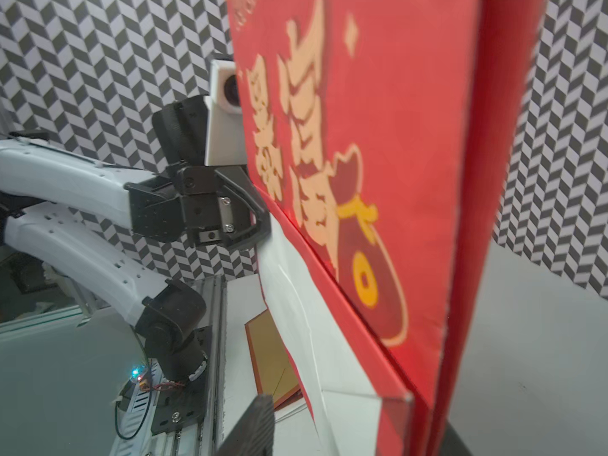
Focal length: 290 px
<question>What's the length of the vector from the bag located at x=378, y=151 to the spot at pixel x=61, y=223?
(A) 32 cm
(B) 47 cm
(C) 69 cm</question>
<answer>(B)</answer>
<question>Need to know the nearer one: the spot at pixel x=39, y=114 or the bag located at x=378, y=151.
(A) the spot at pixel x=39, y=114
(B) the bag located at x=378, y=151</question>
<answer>(B)</answer>
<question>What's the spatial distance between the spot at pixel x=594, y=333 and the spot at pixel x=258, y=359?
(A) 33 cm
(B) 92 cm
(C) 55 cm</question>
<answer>(C)</answer>
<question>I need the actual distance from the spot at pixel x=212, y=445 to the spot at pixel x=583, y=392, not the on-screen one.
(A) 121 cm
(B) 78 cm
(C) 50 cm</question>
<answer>(C)</answer>
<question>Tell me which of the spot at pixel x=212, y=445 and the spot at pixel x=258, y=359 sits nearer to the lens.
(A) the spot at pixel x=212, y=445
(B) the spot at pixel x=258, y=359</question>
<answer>(A)</answer>
